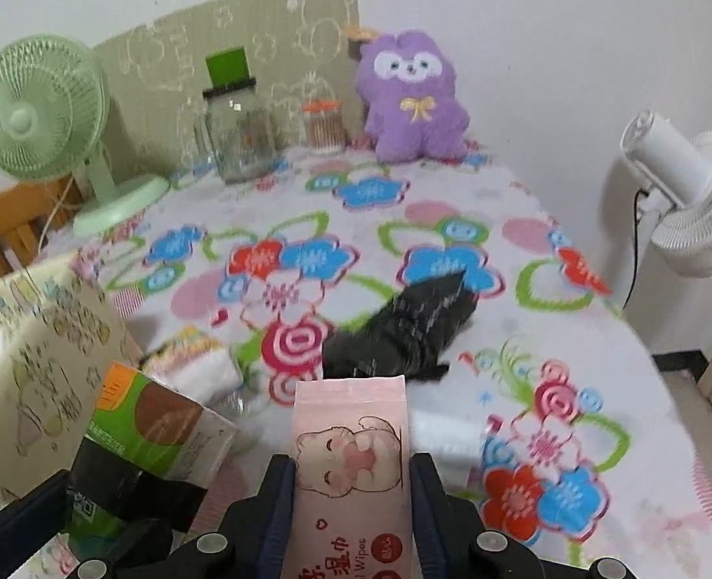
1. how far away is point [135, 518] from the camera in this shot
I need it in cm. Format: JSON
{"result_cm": 9.0}
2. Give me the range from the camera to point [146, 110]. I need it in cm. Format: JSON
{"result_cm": 57.3}
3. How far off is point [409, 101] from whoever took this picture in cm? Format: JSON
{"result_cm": 47.6}
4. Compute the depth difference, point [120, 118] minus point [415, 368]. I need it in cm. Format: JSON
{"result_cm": 36.7}
